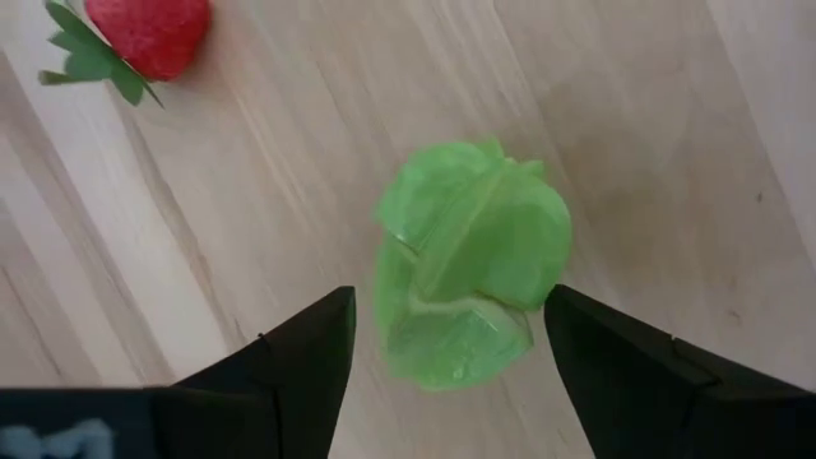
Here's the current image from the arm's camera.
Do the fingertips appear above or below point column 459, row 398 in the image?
Above
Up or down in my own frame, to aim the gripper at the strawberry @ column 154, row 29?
Up
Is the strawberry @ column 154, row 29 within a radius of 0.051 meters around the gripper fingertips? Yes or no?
No
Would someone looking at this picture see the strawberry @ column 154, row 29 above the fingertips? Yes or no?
Yes
